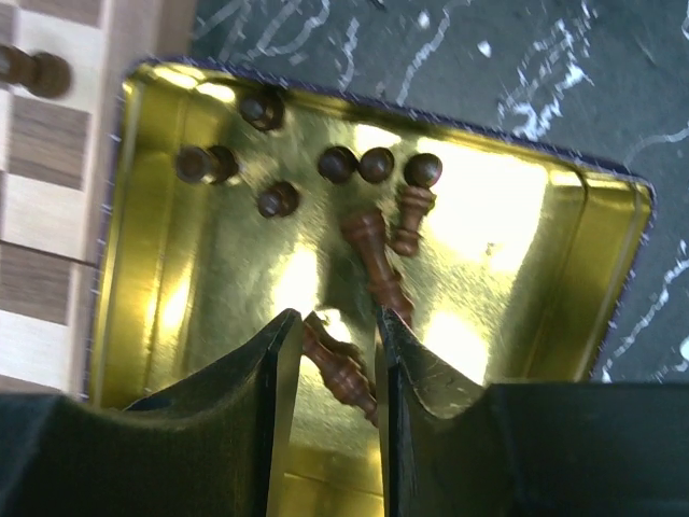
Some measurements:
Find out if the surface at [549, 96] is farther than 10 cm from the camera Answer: yes
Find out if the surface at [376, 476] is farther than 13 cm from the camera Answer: yes
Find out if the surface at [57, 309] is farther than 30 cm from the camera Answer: no
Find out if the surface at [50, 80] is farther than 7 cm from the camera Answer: yes
